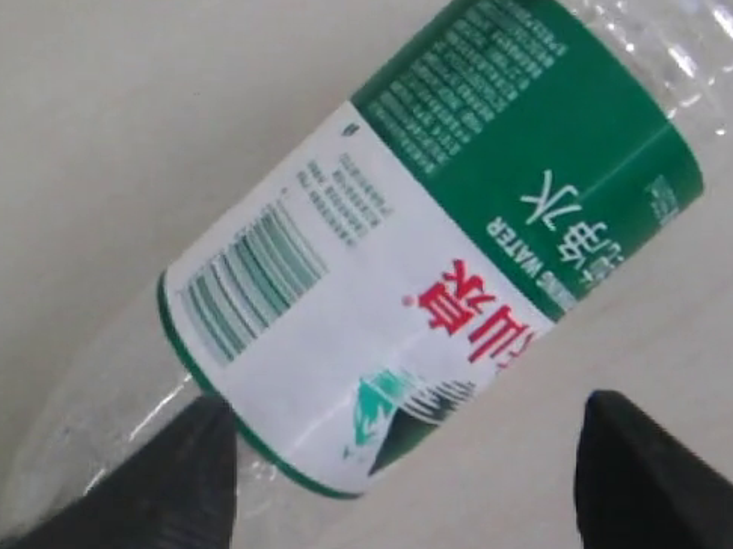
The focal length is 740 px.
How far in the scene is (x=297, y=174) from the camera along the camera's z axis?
139 mm

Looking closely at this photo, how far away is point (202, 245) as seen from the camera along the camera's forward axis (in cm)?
14.7

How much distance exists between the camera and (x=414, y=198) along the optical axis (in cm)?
12.6

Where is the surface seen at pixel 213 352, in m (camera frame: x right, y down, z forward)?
(-0.027, 0.014, 0.136)

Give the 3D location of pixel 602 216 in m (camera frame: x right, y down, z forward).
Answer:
(0.041, -0.010, 0.126)

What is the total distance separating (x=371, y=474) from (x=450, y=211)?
0.181ft

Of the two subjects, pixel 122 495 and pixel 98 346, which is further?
pixel 98 346

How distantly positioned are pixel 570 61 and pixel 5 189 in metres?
0.163

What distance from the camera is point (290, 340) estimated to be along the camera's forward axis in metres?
0.131

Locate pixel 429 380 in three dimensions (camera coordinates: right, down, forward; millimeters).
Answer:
(11, 19, 135)

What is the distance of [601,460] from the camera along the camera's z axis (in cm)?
10.7

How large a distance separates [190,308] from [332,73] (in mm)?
81

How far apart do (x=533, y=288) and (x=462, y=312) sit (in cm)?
1.3

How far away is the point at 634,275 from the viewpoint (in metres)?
0.176

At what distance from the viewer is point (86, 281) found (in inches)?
8.21

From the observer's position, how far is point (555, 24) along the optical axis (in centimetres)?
12.1

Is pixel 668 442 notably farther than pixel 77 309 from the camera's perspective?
No

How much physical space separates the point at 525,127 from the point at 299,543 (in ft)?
0.419

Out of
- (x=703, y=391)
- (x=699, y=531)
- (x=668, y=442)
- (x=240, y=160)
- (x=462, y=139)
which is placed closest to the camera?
(x=699, y=531)

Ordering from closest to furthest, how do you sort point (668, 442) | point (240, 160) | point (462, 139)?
point (668, 442), point (462, 139), point (240, 160)

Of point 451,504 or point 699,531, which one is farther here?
point 451,504

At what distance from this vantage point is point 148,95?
0.203 meters
